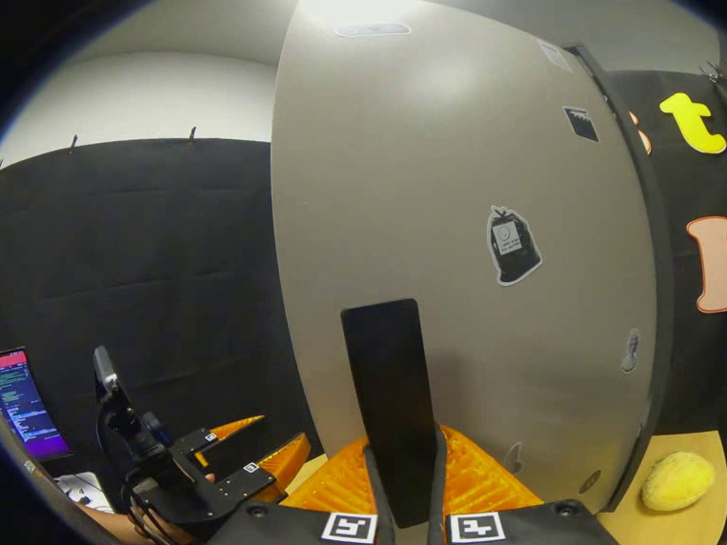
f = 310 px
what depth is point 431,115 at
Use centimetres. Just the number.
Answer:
16.2
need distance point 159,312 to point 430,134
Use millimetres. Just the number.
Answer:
1072
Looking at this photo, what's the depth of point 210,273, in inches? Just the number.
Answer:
40.3
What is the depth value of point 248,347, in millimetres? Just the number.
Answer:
1084
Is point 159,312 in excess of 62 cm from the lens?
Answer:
yes
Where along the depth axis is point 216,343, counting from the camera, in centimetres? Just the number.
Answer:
100.9
